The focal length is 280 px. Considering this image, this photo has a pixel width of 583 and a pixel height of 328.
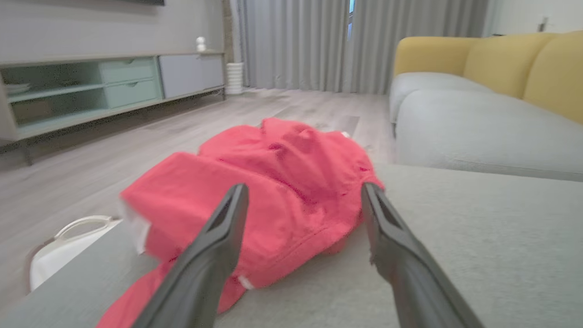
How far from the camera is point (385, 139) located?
182.8 centimetres

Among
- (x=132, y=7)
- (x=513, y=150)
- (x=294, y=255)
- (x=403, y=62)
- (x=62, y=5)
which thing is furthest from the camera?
(x=403, y=62)

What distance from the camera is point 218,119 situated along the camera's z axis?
227.4 centimetres

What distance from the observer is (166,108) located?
265.9cm

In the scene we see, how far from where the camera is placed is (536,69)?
4.290 ft

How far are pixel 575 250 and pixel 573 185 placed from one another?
0.198m

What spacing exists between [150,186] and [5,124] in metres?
1.663

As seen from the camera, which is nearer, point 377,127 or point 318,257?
point 318,257

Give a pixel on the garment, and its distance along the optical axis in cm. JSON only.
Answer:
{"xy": [257, 197], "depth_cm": 22.6}

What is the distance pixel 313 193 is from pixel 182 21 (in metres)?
3.090

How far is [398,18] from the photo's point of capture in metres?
3.207

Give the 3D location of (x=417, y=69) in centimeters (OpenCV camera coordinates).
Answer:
(117.4, -87.8, 257.8)

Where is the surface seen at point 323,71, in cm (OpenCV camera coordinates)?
(41.0, -119.8, 366.1)

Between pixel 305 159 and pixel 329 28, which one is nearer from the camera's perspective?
pixel 305 159

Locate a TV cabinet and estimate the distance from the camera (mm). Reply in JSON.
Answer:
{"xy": [84, 87], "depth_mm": 1652}

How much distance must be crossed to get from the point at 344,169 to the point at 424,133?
0.674m

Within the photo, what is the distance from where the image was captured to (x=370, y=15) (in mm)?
3286

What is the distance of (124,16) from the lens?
216.2 cm

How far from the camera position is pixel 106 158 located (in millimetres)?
1514
